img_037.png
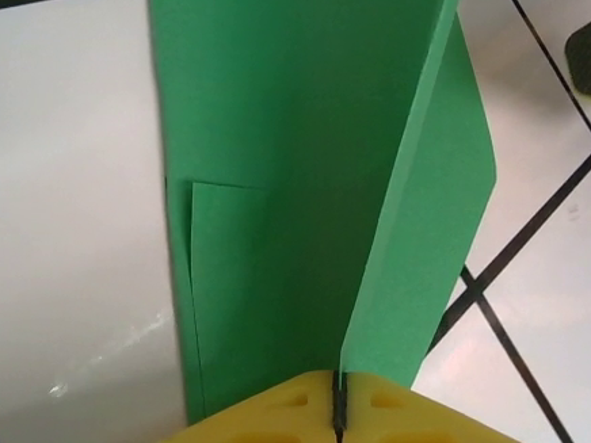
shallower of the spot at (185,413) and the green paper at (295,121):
The spot at (185,413).
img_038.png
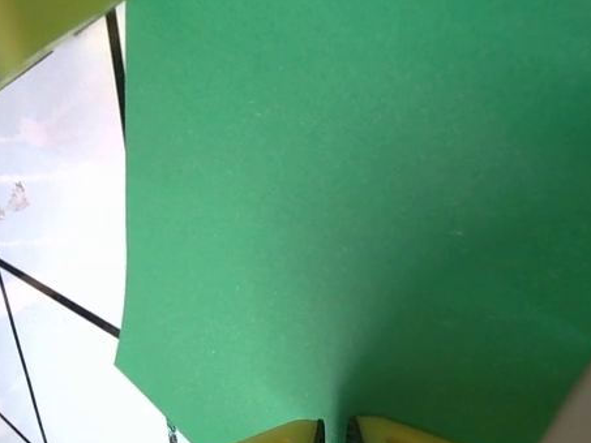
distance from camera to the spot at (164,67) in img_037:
107 mm.
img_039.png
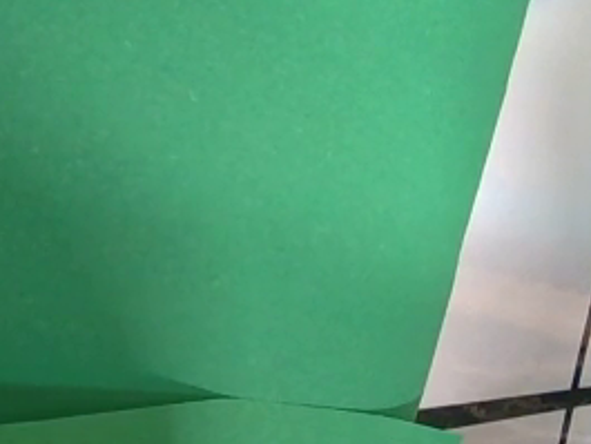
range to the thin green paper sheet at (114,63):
78 mm.
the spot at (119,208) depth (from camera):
81 mm.
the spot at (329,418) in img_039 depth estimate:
111 mm.
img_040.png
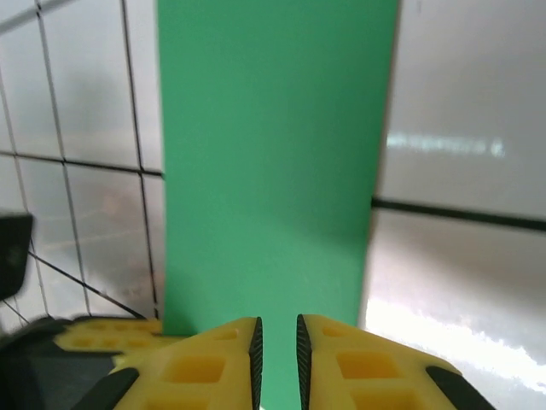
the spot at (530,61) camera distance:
81 mm.
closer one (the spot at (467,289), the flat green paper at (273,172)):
The spot at (467,289).
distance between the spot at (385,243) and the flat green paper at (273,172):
51 mm.
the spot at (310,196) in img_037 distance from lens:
115 mm.
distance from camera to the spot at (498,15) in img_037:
180 mm.
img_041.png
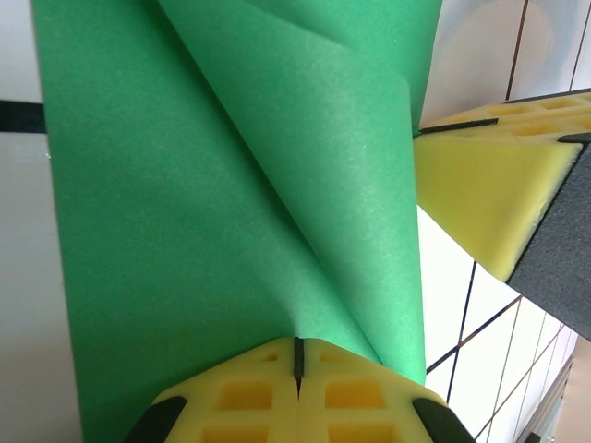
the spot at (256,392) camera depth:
72 mm.
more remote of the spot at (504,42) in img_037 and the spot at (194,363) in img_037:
The spot at (504,42) in img_037.
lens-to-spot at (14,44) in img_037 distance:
94 mm.
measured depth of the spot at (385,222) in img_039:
116 mm.
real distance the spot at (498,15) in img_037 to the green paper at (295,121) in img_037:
106 mm.
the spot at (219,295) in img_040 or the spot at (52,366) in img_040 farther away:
The spot at (219,295) in img_040.
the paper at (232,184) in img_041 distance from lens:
72 mm.
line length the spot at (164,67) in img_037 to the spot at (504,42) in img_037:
124 mm.
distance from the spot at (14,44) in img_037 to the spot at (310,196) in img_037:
61 mm.
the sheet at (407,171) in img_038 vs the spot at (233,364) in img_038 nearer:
The sheet at (407,171) in img_038.
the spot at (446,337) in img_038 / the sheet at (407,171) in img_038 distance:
25 mm.
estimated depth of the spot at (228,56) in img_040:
136 mm.
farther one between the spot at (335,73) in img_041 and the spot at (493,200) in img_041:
The spot at (493,200) in img_041.
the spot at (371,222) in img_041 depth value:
78 mm.
